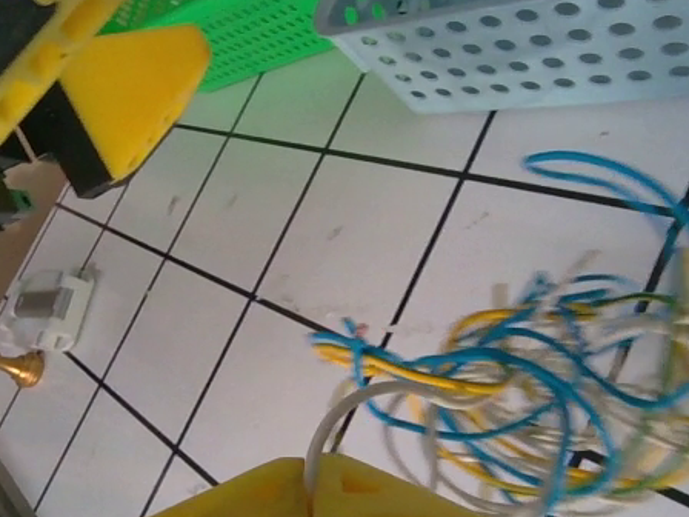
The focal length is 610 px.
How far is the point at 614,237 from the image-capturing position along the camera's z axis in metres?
0.258

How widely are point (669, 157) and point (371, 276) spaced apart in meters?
0.142

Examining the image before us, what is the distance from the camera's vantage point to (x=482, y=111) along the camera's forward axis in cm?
32.1

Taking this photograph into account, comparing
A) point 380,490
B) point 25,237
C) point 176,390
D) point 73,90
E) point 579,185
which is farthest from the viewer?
point 25,237

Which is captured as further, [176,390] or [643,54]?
[176,390]

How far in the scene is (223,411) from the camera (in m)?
0.339

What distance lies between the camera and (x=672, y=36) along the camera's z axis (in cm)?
22.7

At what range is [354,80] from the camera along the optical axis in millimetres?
387

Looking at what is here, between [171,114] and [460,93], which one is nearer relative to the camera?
[171,114]

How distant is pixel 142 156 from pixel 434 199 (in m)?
0.151

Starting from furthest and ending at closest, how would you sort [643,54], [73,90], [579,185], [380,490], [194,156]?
[194,156] → [579,185] → [643,54] → [73,90] → [380,490]

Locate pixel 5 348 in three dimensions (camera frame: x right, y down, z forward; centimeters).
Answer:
(-28.7, 7.6, 48.9)

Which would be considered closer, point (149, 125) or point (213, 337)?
point (149, 125)

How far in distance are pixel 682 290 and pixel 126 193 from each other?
15.95 inches

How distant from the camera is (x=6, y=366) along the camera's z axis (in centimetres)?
44.5

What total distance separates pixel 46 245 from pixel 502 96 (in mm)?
430

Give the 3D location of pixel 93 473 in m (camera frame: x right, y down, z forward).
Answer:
(-0.164, 0.140, 0.381)

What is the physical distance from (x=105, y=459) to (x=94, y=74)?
0.262 meters

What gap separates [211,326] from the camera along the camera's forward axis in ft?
1.220

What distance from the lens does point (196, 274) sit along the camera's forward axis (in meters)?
0.400

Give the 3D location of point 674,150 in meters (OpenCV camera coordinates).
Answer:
(0.134, -0.044, 0.259)

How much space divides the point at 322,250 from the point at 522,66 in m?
0.141

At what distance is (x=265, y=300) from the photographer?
1.164 ft
